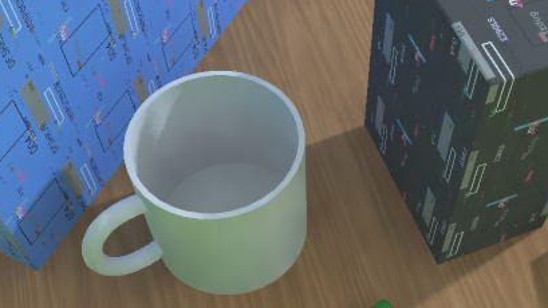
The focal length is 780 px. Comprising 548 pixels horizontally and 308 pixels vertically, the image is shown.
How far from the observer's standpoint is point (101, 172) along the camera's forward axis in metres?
0.465

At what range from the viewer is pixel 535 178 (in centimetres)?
38.6

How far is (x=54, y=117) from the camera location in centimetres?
40.2

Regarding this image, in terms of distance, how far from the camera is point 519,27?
1.041 ft

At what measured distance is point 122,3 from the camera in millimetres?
418

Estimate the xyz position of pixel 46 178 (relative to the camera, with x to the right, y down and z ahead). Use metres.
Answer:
(-0.119, 0.013, 0.417)

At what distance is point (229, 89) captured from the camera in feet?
1.365

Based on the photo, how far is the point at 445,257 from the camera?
0.428 meters

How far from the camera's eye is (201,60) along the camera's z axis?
1.727ft

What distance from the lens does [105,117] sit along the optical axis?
1.462 feet
